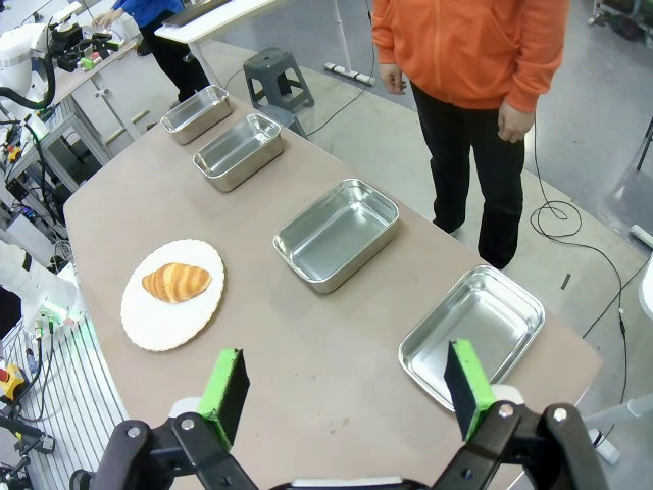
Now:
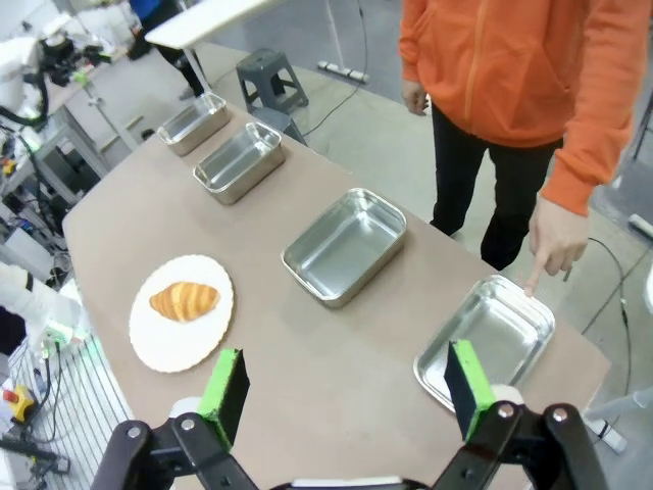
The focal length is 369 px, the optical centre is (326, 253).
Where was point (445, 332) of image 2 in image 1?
[431, 321]
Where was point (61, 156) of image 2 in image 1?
[67, 146]
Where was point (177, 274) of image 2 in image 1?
[170, 256]
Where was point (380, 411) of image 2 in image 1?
[363, 398]
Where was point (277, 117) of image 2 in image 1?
[281, 115]
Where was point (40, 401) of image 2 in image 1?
[30, 380]
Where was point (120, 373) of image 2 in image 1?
[109, 352]
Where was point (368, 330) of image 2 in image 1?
[356, 316]
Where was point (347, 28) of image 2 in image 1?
[356, 31]
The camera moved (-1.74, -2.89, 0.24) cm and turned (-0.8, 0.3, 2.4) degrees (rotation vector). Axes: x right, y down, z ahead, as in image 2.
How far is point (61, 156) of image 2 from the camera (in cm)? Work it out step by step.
Match in image 1: (67, 146)
Lens distortion: too large to triangulate
Estimated depth ≈ 208.3 cm
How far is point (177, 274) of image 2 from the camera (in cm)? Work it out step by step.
Match in image 1: (170, 256)
Lens distortion: too large to triangulate
Estimated depth ≈ 66.3 cm
